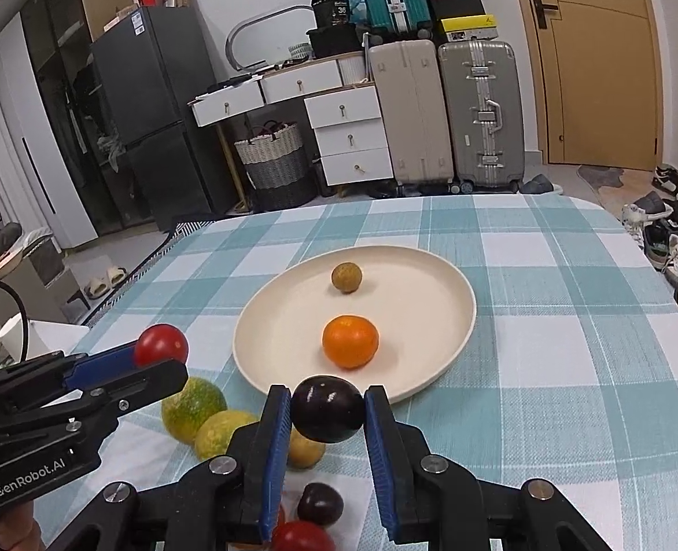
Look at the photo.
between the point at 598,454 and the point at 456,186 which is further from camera point at 456,186
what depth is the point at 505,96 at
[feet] 4.5
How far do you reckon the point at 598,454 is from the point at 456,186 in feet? 5.6
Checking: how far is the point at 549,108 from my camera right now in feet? 5.6
